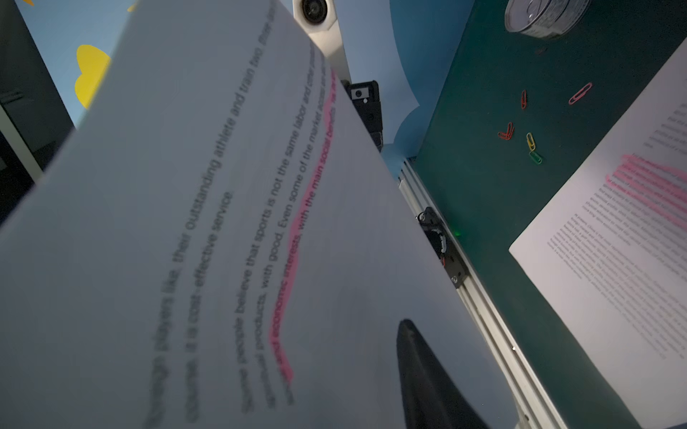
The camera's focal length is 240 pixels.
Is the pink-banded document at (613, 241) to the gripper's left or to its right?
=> right
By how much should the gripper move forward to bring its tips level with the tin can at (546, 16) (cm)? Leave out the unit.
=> 32.4
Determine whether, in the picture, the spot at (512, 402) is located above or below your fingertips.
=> below
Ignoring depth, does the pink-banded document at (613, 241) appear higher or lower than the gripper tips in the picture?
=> higher
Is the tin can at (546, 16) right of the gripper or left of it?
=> right
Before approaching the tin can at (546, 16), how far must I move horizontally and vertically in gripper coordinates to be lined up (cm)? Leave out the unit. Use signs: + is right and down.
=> (26.4, -14.8)
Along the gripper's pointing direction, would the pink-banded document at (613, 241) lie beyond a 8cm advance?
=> yes
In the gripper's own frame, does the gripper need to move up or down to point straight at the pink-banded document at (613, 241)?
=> down
